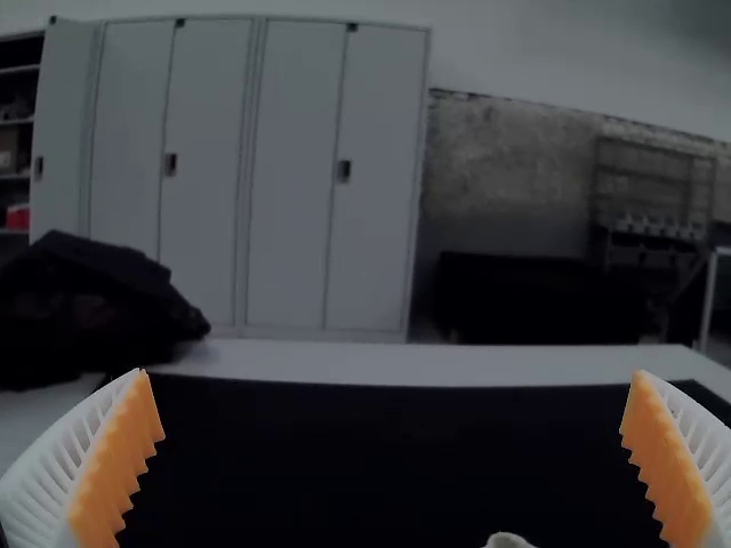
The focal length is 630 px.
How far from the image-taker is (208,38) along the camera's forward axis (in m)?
3.164

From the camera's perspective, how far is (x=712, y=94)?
4.308m

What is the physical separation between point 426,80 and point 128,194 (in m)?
1.843

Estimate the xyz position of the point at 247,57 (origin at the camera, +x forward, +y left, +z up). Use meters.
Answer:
(3.233, 0.849, 1.276)

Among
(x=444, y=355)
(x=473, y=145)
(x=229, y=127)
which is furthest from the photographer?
(x=473, y=145)

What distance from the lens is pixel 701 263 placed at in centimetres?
327.8

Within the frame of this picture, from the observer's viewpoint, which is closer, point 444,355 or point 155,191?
point 444,355

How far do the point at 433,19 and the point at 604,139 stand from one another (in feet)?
4.895

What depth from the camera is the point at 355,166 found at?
3.471 metres

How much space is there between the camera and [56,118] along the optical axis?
2.883 m

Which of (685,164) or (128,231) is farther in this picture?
(685,164)

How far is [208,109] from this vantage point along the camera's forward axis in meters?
3.272

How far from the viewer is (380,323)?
3.708 m

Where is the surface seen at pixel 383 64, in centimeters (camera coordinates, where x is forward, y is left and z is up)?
(335.7, 8.7, 124.2)

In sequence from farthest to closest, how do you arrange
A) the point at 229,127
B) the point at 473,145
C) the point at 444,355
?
the point at 473,145 → the point at 229,127 → the point at 444,355

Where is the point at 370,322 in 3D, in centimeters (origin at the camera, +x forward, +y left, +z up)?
(370.2, 16.4, -21.9)

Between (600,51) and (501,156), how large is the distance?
1142 mm

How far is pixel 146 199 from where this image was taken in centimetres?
333.9

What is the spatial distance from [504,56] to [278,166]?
175.4 cm

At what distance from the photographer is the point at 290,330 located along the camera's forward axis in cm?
363.0

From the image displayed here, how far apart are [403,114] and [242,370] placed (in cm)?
272.7

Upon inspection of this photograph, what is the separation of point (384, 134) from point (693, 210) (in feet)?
8.607
